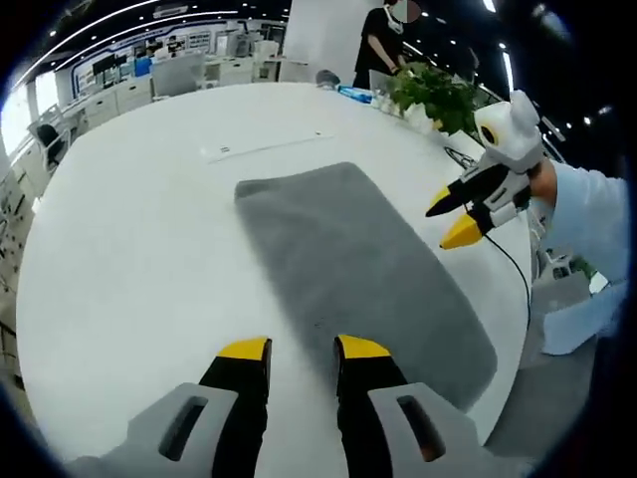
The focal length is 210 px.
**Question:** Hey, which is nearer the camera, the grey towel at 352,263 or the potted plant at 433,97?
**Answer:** grey towel

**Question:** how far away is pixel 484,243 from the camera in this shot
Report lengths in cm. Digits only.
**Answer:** 31.0

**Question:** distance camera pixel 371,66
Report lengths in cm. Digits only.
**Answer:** 112.0

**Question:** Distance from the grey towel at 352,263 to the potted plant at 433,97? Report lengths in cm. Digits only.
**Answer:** 68.8

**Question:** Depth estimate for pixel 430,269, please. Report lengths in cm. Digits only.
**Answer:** 22.7

